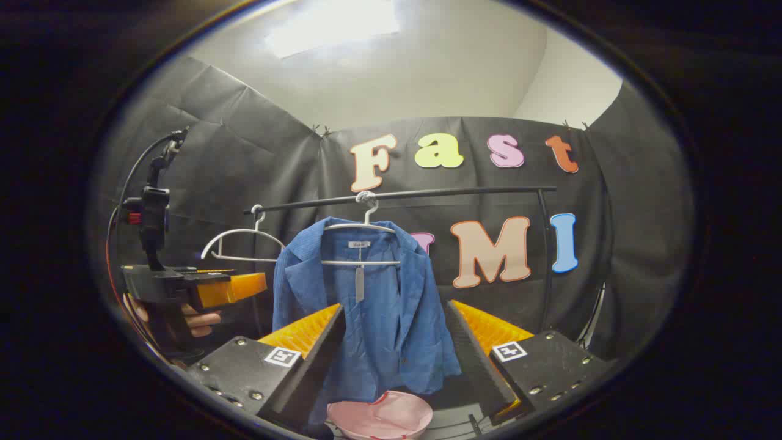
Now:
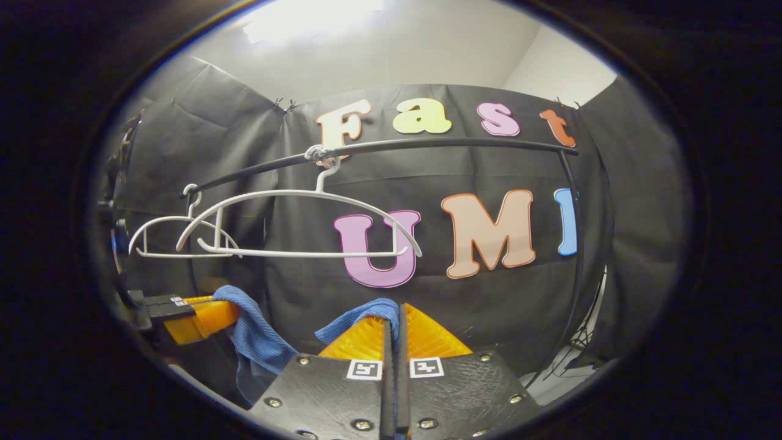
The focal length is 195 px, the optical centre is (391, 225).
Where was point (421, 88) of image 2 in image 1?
[439, 122]
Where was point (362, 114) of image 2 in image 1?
[389, 148]
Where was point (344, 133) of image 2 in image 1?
[375, 165]
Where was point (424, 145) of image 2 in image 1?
[434, 194]
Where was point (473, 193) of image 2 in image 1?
[477, 220]
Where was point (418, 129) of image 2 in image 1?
[435, 164]
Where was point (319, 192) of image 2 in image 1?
[366, 224]
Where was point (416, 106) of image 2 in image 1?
[435, 141]
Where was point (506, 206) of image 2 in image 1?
[505, 230]
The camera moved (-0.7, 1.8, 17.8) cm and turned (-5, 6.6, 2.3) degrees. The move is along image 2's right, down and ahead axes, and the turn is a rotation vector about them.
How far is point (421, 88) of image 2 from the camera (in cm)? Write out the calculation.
In image 1: (439, 122)
Lens distortion: too large to triangulate
Depth ≈ 74.8 cm
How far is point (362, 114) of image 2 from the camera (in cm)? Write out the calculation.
In image 1: (389, 148)
Lens distortion: too large to triangulate
Depth ≈ 73.9 cm
